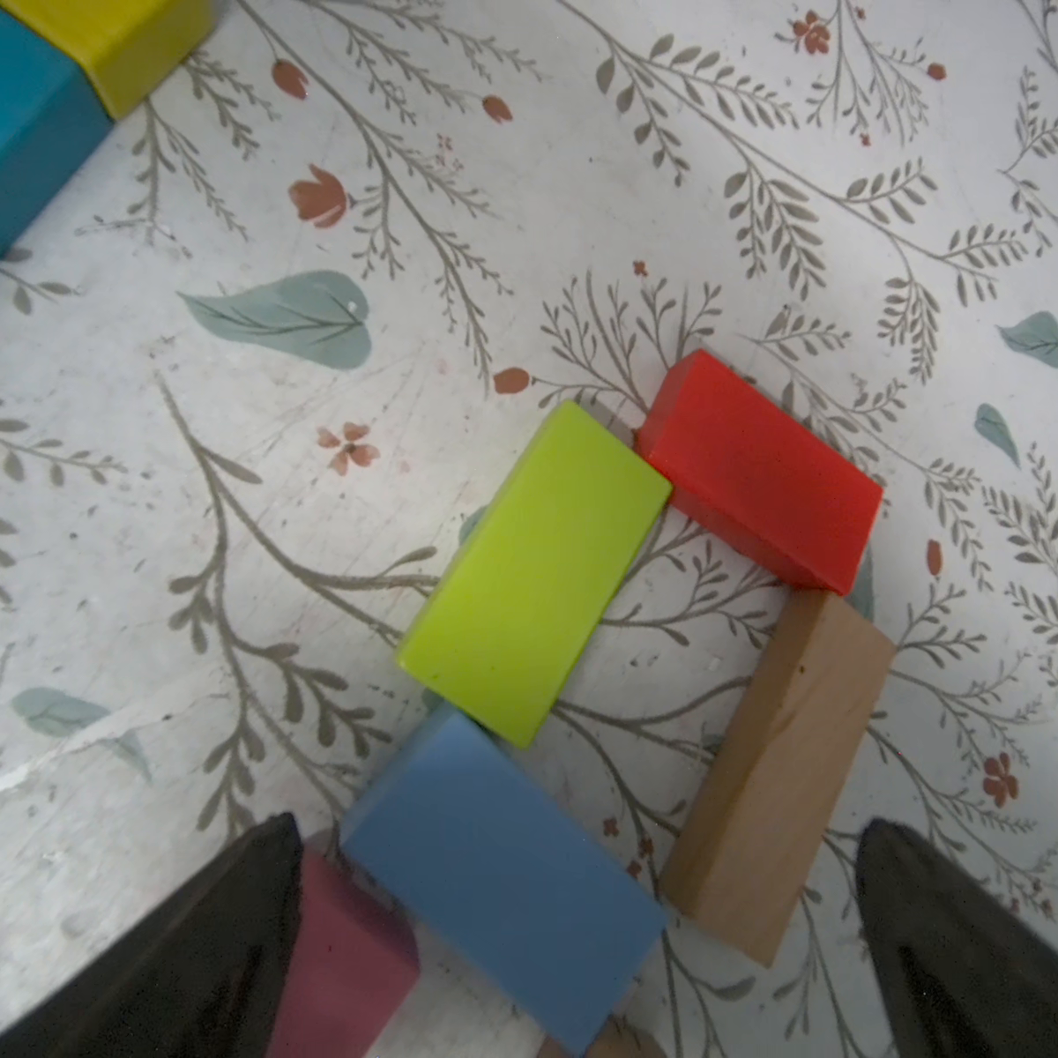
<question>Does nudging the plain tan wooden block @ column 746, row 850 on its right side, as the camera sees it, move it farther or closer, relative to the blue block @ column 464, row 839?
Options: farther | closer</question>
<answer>closer</answer>
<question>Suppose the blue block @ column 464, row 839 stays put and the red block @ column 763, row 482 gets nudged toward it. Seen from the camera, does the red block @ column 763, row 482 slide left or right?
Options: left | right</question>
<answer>left</answer>
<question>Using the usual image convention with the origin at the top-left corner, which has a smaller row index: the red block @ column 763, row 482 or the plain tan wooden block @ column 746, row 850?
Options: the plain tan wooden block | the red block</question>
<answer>the red block</answer>
